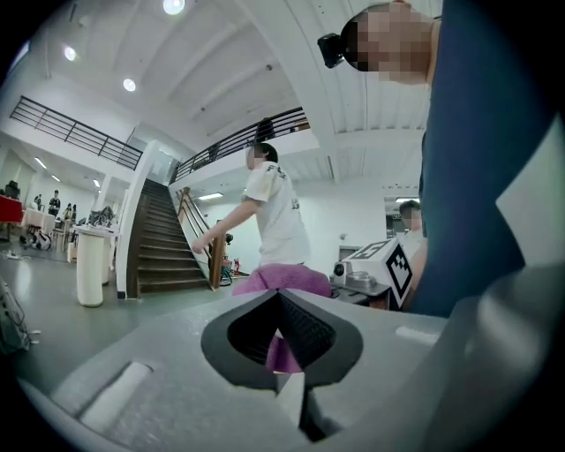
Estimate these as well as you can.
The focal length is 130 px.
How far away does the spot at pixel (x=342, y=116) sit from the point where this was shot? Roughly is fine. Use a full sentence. Measured from the camera, the spot at pixel (x=342, y=116) is 4 ft away.
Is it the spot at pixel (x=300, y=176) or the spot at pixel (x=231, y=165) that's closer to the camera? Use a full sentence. In the comparison between the spot at pixel (x=300, y=176) and the spot at pixel (x=231, y=165), the closer to the camera is the spot at pixel (x=231, y=165).
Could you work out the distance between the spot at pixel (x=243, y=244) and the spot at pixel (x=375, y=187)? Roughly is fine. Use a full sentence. Going straight from the spot at pixel (x=243, y=244) to the spot at pixel (x=375, y=187) covers 11 ft.
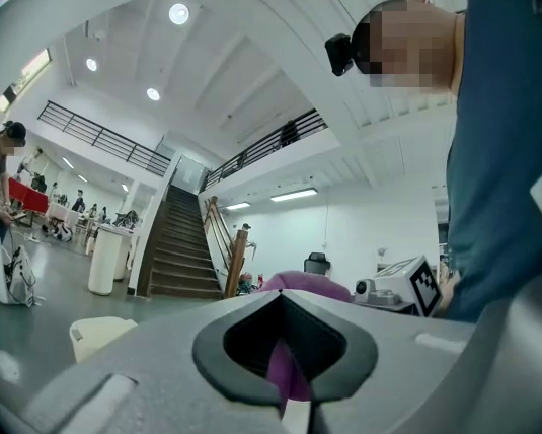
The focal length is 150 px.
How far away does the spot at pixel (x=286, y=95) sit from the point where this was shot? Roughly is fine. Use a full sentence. Measured from the camera, the spot at pixel (x=286, y=95) is 13 ft away.
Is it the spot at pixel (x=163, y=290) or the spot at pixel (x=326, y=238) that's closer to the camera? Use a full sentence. In the comparison between the spot at pixel (x=163, y=290) and the spot at pixel (x=326, y=238), the closer to the camera is the spot at pixel (x=163, y=290).
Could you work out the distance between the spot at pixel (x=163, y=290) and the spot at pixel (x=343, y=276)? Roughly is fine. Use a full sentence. Going straight from the spot at pixel (x=163, y=290) to the spot at pixel (x=343, y=276) covers 9 ft.
